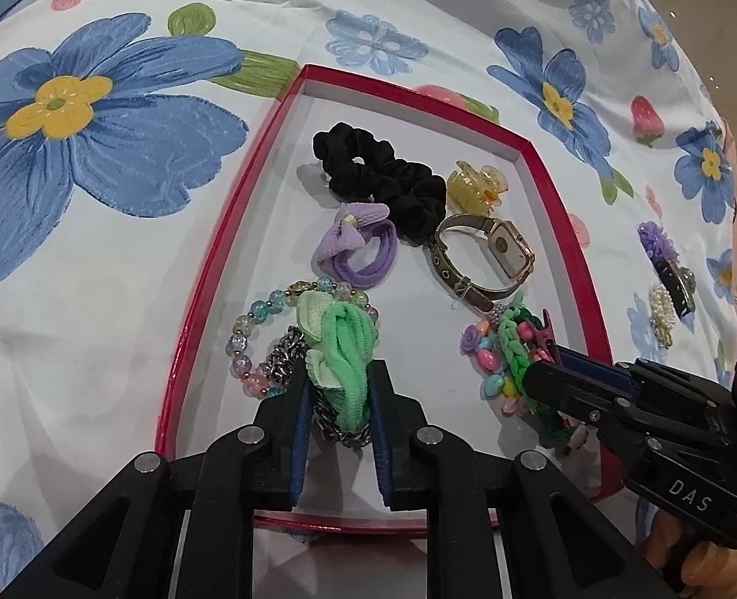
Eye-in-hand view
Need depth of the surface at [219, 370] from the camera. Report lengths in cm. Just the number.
12.2

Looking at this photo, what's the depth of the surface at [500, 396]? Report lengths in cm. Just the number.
16.0

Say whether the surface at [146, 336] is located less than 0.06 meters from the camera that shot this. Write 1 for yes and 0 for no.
0

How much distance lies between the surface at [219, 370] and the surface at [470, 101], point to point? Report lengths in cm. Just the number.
32.7

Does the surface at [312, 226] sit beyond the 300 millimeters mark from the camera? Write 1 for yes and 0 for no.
0

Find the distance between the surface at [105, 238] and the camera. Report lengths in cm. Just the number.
11.8

